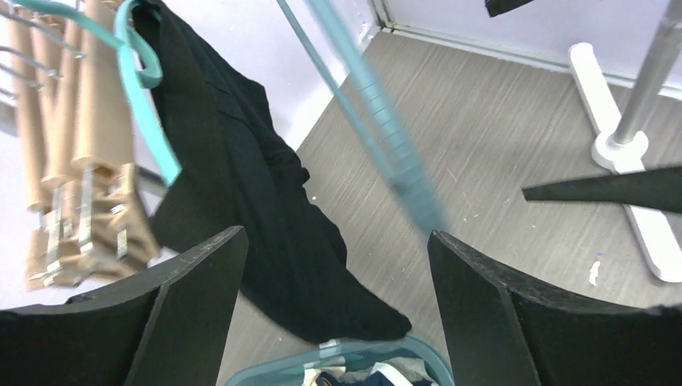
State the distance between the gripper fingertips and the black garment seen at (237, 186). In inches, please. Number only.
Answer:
4.0
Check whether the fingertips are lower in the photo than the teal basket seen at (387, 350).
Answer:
no
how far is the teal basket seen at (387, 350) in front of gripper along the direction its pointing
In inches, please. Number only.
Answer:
2.4
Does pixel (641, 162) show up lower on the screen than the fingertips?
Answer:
no
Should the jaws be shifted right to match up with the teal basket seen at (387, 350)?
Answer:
yes
